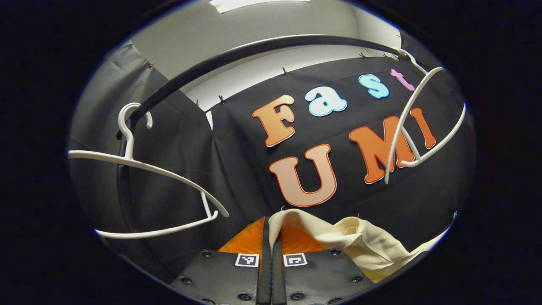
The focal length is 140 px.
- Which is further off, the surface at (334, 120) or the surface at (375, 160)?
- the surface at (334, 120)
- Give the depth of the surface at (211, 193) relative to the camera. In inches, please.
- 25.4 inches
- Estimate the camera's range to the surface at (185, 201). In inches, please.
- 18.7 inches
- How far from the camera would you say the surface at (280, 83) is? In inches, please.
- 31.8 inches
- I want to know how far the surface at (237, 192) is from the camera. In inches, please.
- 29.1 inches
- What's the range from the camera to the surface at (309, 79)? In inches, please.
- 28.8 inches
